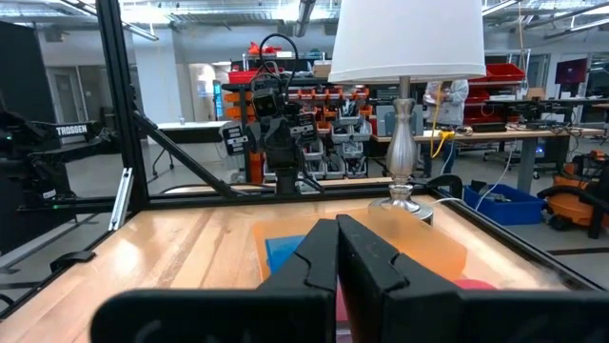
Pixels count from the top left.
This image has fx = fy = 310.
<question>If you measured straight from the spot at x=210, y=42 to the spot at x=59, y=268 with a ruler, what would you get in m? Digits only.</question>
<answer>5.22</answer>
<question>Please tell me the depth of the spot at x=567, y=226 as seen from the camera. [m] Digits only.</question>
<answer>2.37</answer>
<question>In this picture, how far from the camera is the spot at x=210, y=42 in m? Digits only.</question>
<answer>5.05</answer>
